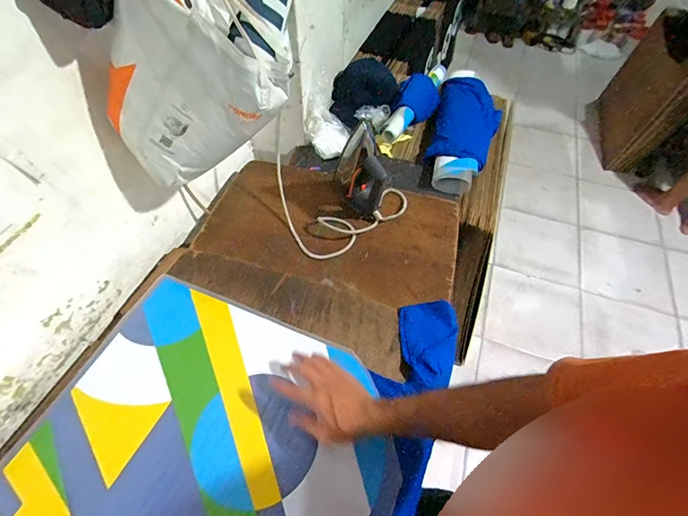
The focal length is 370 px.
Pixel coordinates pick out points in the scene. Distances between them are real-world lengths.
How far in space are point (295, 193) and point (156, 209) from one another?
1.011 feet

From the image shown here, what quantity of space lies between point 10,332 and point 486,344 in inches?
59.76

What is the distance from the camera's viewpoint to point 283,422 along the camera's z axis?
23.16 inches

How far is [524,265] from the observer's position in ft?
5.796

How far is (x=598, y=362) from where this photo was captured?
1.144ft

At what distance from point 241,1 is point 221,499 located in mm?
689

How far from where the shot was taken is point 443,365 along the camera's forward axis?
0.637 metres

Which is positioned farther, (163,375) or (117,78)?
(163,375)

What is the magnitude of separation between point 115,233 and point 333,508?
603 mm

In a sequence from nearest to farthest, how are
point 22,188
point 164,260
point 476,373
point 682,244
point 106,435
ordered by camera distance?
point 22,188 < point 106,435 < point 164,260 < point 476,373 < point 682,244

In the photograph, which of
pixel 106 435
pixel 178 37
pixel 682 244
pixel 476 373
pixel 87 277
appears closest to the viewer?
pixel 178 37

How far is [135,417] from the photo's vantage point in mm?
601

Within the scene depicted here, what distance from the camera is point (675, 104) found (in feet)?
6.433

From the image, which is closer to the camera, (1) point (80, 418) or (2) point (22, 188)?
(2) point (22, 188)

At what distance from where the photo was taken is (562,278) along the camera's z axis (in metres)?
1.713

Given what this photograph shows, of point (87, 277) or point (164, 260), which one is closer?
point (87, 277)

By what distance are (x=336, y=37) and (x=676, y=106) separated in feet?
6.673

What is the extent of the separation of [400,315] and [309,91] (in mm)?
602

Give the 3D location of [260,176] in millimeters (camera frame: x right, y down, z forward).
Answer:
(-215, -210, 941)

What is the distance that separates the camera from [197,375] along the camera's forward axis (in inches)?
25.35

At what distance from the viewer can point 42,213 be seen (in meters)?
0.544

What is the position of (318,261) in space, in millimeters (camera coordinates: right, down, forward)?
(-56, 7, 793)

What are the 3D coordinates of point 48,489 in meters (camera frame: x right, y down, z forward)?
(-0.433, 0.340, 0.536)
